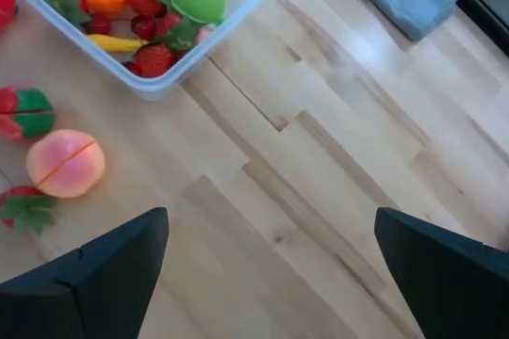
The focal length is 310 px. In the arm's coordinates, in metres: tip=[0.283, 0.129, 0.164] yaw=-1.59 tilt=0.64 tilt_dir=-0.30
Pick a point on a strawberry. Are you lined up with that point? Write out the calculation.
Strawberry: pixel (26, 207)
Where the gripper would land if it went straight down: (223, 236)
Error right in the picture ≈ -0.148 m
Error up in the picture ≈ 0.017 m
Picture right, in the arm's axes = (cos(yaw), sin(yaw)) = (cos(-1.59), sin(-1.59)) = (-0.019, -1.000)
Picture up, in the arm's axes = (-sin(yaw), cos(yaw)) = (1.000, -0.019)
Move = error right × picture right + error up × picture up = -0.148 × (-0.019, -1.000) + 0.017 × (1.000, -0.019) = (0.020, 0.148) m
Goal = tip + move = (0.283, 0.129) + (0.020, 0.148) = (0.303, 0.277) m
Distance to move = √(0.020² + 0.148²) = 0.149 m
Lined up (within 0.02 m)? 0.149 ≥ 0.02, so no
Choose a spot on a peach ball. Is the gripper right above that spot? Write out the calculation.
Peach ball: pixel (66, 163)
Where the gripper would land if it went straight down: (223, 236)
Error right in the picture ≈ -0.122 m
Error up in the picture ≈ 0.048 m
Picture right, in the arm's axes = (cos(yaw), sin(yaw)) = (cos(-1.59), sin(-1.59)) = (-0.019, -1.000)
Picture up, in the arm's axes = (-sin(yaw), cos(yaw)) = (1.000, -0.019)
Move = error right × picture right + error up × picture up = -0.122 × (-0.019, -1.000) + 0.048 × (1.000, -0.019) = (0.050, 0.121) m
Goal = tip + move = (0.283, 0.129) + (0.050, 0.121) = (0.333, 0.250) m
Distance to move = √(0.050² + 0.121²) = 0.131 m
Lined up (within 0.02 m)? 0.131 ≥ 0.02, so no
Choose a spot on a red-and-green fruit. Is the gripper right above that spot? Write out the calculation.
Red-and-green fruit: pixel (21, 112)
Where the gripper would land if it went straight down: (223, 236)
Error right in the picture ≈ -0.161 m
Error up in the picture ≈ 0.087 m
Picture right, in the arm's axes = (cos(yaw), sin(yaw)) = (cos(-1.59), sin(-1.59)) = (-0.019, -1.000)
Picture up, in the arm's axes = (-sin(yaw), cos(yaw)) = (1.000, -0.019)
Move = error right × picture right + error up × picture up = -0.161 × (-0.019, -1.000) + 0.087 × (1.000, -0.019) = (0.090, 0.159) m
Goal = tip + move = (0.283, 0.129) + (0.090, 0.159) = (0.373, 0.288) m
Distance to move = √(0.090² + 0.159²) = 0.183 m
Lined up (within 0.02 m)? 0.183 ≥ 0.02, so no
